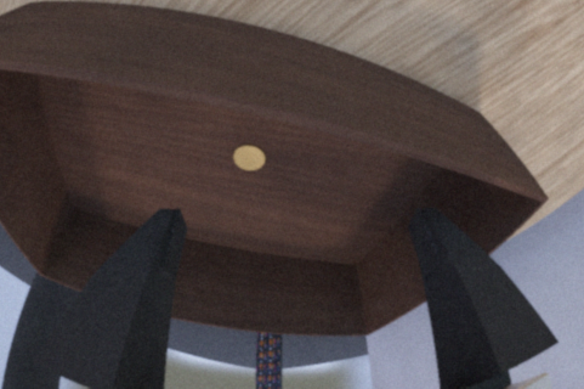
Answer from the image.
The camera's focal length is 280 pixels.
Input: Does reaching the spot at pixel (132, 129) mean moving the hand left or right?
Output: left
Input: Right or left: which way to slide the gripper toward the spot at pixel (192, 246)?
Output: left
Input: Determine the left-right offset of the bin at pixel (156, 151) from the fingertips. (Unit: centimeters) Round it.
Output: 9 to the left
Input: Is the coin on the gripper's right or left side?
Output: left
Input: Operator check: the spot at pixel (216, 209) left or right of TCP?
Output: left
